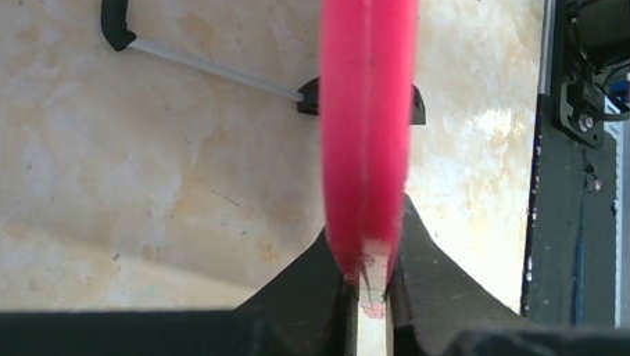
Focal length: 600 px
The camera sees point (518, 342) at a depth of 0.032 meters.
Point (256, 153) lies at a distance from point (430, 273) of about 0.217 meters.
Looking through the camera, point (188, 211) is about 0.277 meters away.
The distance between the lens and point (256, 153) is 0.303 meters.
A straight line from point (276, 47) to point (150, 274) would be 0.132 meters long.
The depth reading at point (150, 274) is 0.264 meters.
